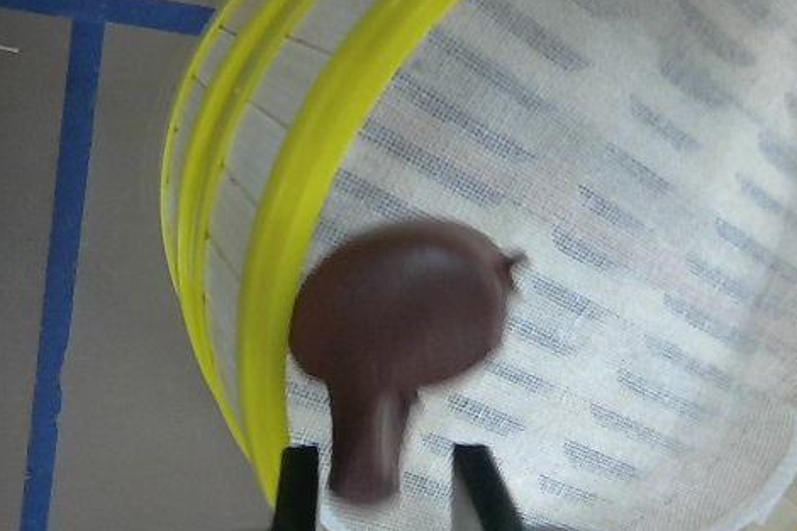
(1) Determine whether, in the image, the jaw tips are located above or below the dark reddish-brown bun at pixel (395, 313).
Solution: below
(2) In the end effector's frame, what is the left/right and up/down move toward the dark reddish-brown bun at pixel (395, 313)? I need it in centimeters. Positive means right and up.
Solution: (0.2, 3.6)
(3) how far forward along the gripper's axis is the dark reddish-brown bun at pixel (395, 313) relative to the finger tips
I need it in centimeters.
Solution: 0.6
